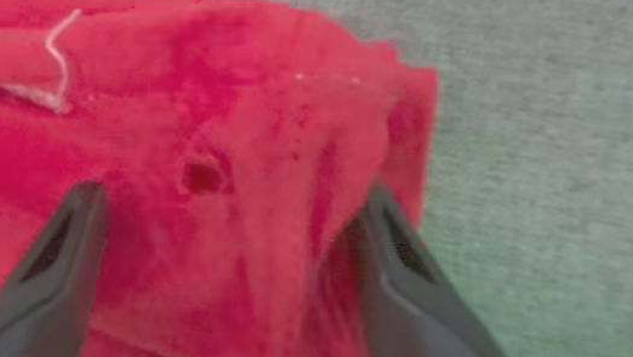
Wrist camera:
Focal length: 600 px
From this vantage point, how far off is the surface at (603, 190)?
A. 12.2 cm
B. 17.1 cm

A. 12.2 cm

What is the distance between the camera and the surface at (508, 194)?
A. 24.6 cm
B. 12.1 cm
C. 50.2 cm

B. 12.1 cm

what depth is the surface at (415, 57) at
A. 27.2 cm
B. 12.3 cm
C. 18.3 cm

B. 12.3 cm

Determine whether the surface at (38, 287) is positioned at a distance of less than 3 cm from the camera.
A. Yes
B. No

B. No

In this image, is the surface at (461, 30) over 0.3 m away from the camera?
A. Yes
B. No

B. No

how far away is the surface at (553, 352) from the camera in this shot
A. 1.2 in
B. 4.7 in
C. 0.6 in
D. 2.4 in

B. 4.7 in

